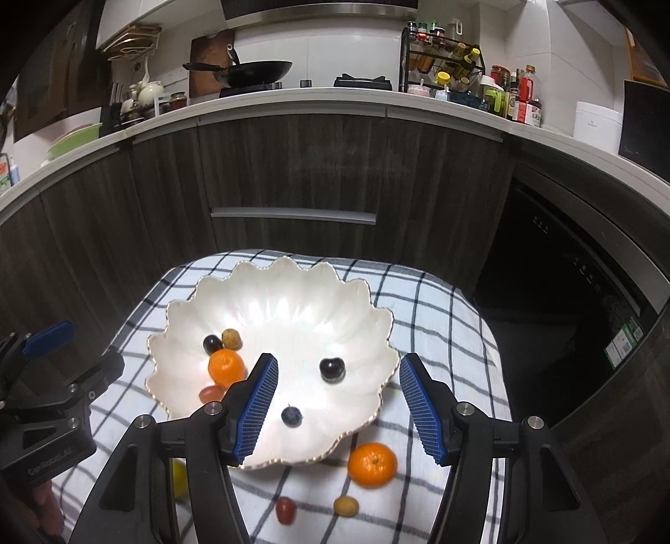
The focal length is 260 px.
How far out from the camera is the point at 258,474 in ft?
0.66

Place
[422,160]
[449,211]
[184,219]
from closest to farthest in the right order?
[422,160], [449,211], [184,219]

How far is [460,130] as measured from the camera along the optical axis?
568 mm

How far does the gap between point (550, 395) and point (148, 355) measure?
750 mm

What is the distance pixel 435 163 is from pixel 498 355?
56.5 cm

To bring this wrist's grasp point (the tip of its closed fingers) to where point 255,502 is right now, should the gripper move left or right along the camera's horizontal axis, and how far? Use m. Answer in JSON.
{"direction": "left", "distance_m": 0.081}

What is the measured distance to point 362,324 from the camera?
0.32 metres

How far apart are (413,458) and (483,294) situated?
28.97 inches

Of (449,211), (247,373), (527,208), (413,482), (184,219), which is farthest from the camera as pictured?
(184,219)

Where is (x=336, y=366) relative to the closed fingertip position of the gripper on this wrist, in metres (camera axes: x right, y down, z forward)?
(-0.004, 0.050, 0.150)

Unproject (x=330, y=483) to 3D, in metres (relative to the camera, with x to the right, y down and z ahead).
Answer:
(-0.009, 0.188, 0.199)

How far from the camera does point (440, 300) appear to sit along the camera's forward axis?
400mm

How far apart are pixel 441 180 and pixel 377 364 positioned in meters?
0.63

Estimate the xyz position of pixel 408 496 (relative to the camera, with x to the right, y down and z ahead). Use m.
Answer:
(0.067, 0.200, 0.182)

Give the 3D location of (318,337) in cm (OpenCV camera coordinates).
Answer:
(-2.7, 6.4, 33.8)

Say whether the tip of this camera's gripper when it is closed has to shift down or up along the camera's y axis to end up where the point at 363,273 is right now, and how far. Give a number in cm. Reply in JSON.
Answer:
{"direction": "up", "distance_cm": 6.3}

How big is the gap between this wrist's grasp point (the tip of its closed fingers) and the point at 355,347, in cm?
18.5

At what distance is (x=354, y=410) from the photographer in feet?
0.77

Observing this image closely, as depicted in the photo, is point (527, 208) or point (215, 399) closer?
point (215, 399)

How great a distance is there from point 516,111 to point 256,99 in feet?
2.65

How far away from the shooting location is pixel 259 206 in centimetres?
80.5

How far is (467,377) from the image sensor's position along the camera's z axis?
288 millimetres

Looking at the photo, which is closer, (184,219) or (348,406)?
(348,406)

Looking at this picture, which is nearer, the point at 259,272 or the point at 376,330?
the point at 376,330

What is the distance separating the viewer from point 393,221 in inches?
31.04

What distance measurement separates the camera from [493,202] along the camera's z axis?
2.253 feet

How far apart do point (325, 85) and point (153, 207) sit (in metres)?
0.94
